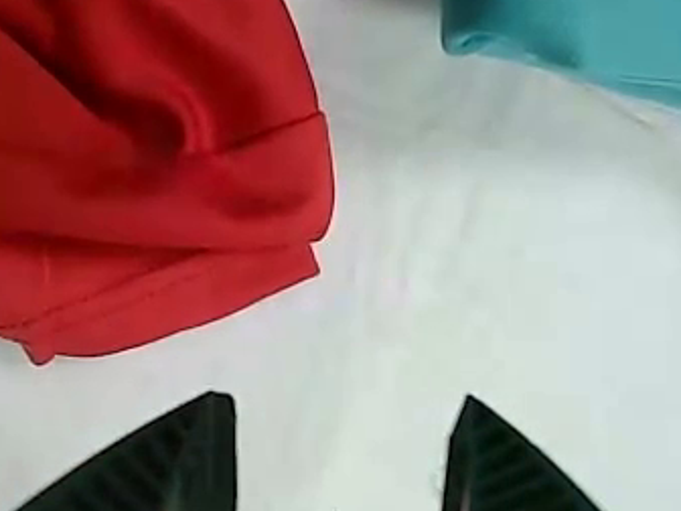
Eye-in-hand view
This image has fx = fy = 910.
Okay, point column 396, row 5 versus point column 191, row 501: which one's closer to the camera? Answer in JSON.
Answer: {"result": "point column 191, row 501"}
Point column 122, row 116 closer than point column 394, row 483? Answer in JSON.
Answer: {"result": true}
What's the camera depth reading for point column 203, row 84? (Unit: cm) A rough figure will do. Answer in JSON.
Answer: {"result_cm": 20}
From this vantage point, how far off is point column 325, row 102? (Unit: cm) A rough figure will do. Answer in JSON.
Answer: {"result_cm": 22}
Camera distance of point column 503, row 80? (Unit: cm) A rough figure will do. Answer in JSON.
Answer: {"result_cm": 23}
